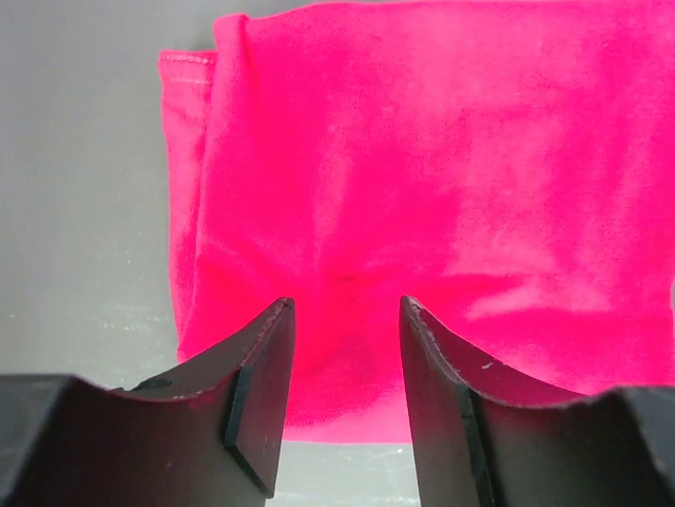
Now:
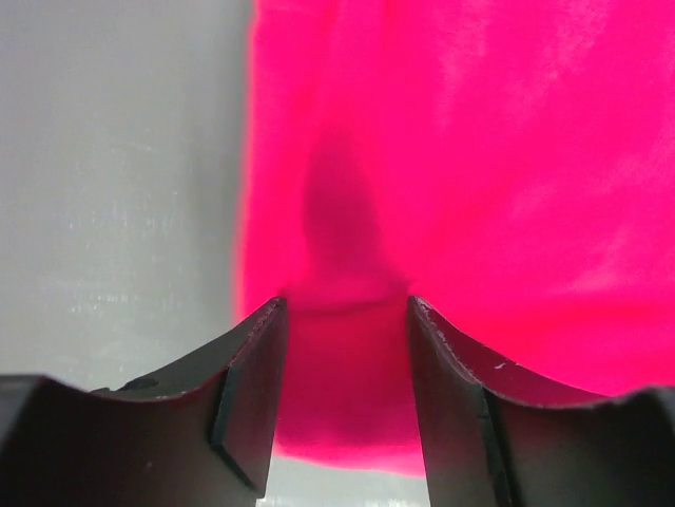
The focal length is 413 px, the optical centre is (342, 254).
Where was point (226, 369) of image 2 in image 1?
on the gripper
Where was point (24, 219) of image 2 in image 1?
[90, 257]
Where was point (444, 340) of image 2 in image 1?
on the gripper
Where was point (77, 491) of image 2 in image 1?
on the gripper
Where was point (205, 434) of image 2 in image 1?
on the gripper
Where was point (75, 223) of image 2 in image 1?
[129, 259]
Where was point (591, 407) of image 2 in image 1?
on the gripper
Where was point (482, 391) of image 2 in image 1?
on the gripper
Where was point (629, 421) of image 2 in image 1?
on the gripper
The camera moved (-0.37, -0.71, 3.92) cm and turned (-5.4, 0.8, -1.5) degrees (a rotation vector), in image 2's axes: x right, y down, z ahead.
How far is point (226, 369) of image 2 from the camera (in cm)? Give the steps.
In image 1: it moves with the camera, so can't triangulate
Estimated depth ≈ 8.3 cm
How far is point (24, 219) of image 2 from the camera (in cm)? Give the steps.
In image 1: (90, 257)
Lens distortion: small
With the camera's turn undone = (90, 257) rotated by (5.4, -0.8, 1.5) degrees = (81, 211)
Shift in x = 81 - 24 = 57 px
Pixels from centre = 81 - 342 = -261 px
Depth = (focal length · move right - pixels from centre · move ahead) / shift = (413 · (-0.37) - (-261) · 3.92) / 57 = (-152.81 - (-1023.12)) / 57 = 870.31 / 57 = 15.3 cm
